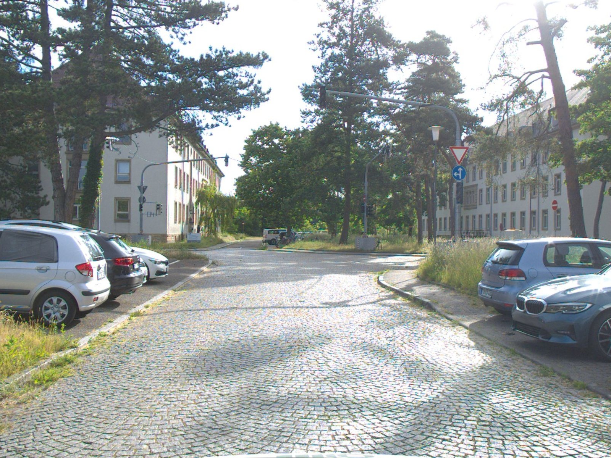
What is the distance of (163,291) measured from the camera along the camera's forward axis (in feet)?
54.8

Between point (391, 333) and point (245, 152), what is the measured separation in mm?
58476

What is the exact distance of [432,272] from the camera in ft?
63.5

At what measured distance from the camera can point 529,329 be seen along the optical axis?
8.79 metres

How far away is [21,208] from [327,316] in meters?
46.9

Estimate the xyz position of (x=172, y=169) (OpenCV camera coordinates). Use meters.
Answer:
(-13.16, -5.63, 60.78)

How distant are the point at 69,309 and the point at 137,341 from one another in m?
1.31

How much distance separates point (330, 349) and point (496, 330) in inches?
142

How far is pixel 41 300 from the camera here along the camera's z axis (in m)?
9.56

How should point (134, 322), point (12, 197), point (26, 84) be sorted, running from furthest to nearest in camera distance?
point (12, 197) → point (26, 84) → point (134, 322)

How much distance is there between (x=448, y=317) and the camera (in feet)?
40.0

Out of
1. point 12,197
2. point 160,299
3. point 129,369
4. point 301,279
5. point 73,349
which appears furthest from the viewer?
point 12,197

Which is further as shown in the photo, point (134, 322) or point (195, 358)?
point (134, 322)

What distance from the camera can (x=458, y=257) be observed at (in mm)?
18967

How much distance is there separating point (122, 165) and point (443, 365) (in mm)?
54567

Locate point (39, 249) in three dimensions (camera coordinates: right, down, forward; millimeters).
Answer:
(-4157, 308, 9559)

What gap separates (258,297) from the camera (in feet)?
47.9

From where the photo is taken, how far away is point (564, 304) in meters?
8.14

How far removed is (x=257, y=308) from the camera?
12.6 m

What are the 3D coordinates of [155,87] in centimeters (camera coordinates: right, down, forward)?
(-624, -560, 2549)

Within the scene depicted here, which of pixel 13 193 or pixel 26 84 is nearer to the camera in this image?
pixel 26 84

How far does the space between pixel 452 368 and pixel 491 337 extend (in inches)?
110
